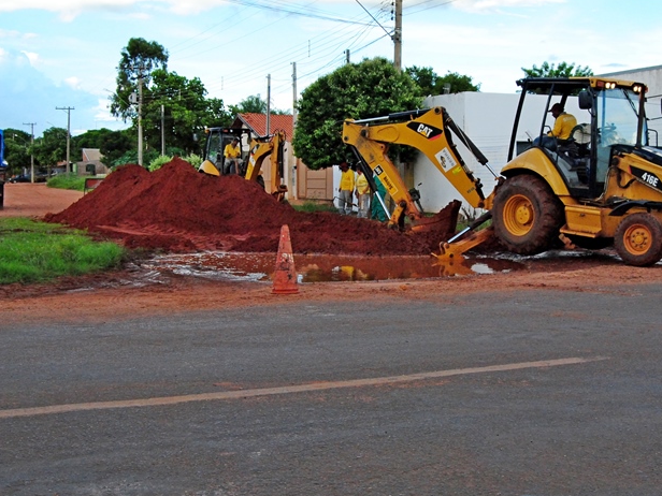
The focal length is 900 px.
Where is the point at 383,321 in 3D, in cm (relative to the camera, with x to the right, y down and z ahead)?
(54, 76, 928)

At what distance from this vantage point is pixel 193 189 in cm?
2464

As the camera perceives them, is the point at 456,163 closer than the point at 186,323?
No

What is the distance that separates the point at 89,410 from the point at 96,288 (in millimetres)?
7387

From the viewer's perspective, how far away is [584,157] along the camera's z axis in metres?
15.9

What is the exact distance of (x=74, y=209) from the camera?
91.3 feet

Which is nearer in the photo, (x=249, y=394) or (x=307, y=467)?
(x=307, y=467)

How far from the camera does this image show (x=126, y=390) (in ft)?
21.1

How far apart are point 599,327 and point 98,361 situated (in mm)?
4757

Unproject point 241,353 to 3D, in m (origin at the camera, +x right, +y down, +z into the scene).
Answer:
(-0.76, 0.90, 7.66)

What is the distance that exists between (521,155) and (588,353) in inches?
376

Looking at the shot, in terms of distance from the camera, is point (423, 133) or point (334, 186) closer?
point (423, 133)

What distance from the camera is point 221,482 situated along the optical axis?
464 centimetres

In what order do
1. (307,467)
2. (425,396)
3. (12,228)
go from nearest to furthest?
(307,467)
(425,396)
(12,228)

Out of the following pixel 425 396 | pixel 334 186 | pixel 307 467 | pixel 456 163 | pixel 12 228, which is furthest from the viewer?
pixel 334 186

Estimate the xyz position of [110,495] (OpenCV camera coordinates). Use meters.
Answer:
(-1.09, 1.23, 4.48)

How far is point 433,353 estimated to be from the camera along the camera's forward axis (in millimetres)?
7630

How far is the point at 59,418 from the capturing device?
5.74 meters

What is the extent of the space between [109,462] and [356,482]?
1375 mm

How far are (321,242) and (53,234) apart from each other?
6679mm

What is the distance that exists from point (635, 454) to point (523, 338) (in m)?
3.20

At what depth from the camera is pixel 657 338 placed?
8234 mm

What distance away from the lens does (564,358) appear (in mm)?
7427
